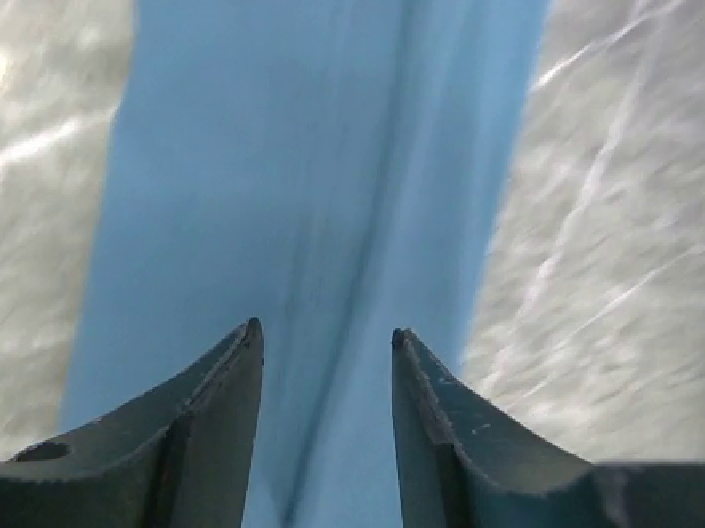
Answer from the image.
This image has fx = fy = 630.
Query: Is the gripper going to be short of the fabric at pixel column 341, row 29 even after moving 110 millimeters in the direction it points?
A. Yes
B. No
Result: A. Yes
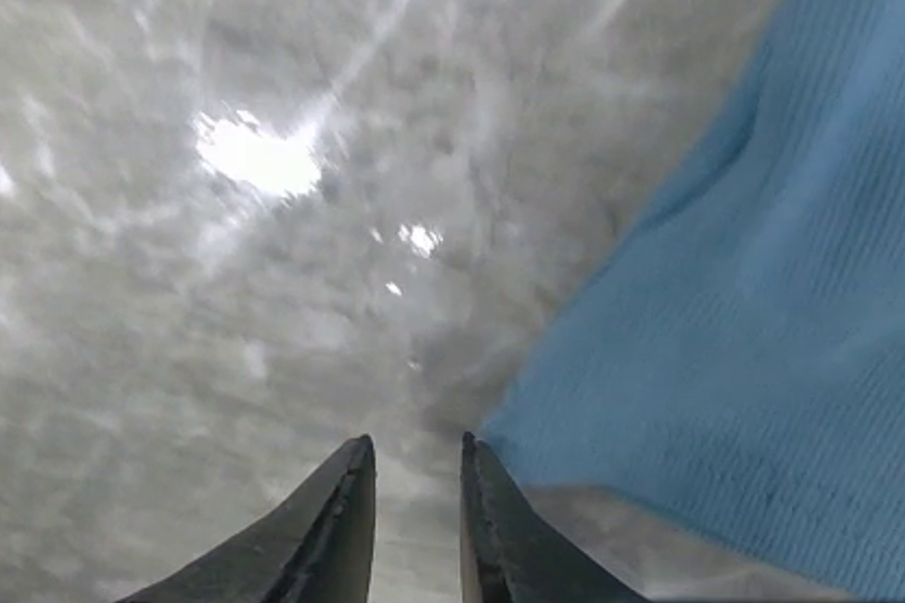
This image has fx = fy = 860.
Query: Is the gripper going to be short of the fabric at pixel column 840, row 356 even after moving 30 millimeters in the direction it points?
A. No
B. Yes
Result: A. No
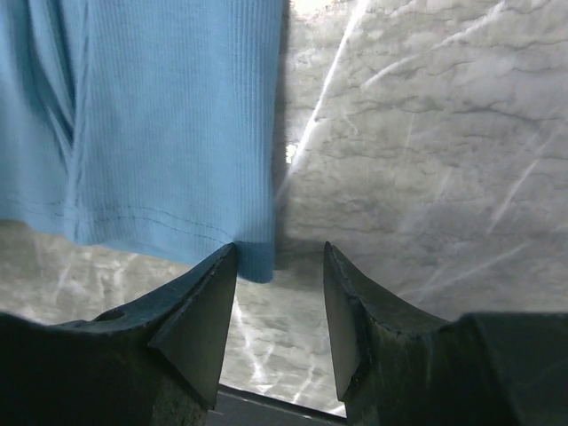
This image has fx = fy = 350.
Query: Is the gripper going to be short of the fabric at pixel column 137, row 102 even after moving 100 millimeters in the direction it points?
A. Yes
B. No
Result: B. No
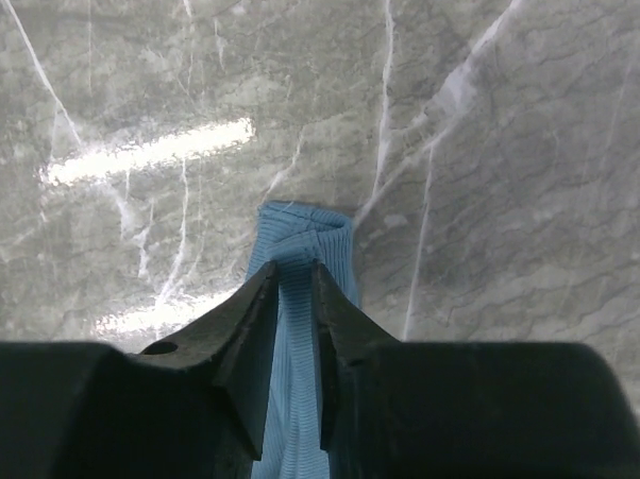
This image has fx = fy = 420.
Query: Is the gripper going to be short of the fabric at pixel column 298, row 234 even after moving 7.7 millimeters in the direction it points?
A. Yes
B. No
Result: A. Yes
